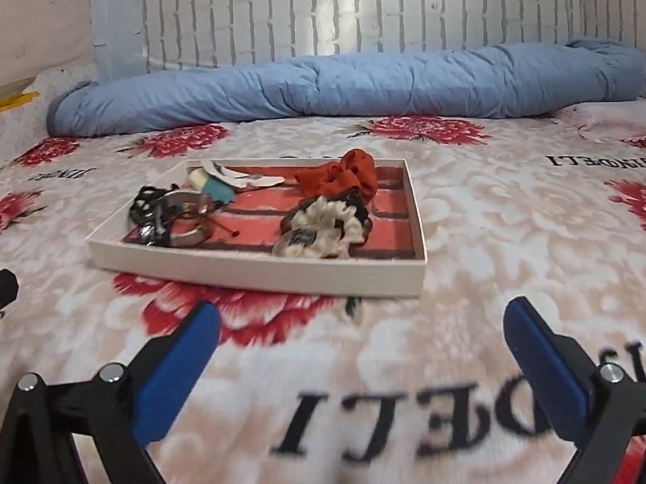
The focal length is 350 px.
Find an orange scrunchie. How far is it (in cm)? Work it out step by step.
Location: (329, 180)
Endpoints: (307, 196), (375, 170)
Apparent size = sqrt((375 - 307)^2 + (196 - 170)^2) = 73 px
Real size ≈ 8.9 cm
Distance from the camera = focal length * real size / apparent size = 350 * 8.9 / 73 = 42.7 cm
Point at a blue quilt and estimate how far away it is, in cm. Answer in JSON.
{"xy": [526, 79], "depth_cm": 79.3}
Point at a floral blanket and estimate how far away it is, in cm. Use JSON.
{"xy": [344, 429], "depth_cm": 15.9}
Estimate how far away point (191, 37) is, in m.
1.162
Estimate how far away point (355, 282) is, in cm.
26.0
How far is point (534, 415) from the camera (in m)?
0.152
